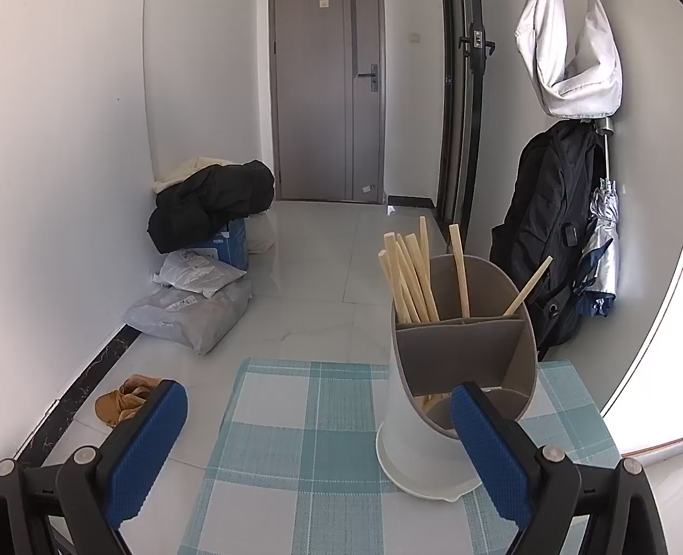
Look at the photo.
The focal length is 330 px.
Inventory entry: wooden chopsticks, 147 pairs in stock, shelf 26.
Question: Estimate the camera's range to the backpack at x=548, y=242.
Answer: About 47.2 centimeters

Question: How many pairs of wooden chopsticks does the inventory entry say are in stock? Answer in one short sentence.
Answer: The entry says 147 pairs of wooden chopsticks are in stock.

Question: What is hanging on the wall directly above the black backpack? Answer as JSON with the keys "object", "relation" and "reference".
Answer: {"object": "white cloth item", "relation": "above", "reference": "black backpack"}

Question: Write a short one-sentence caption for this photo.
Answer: A holder of wooden chopsticks stands on a checked cloth in a bright hallway, between the two jaws of a gripper.

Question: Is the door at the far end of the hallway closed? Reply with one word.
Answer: Yes

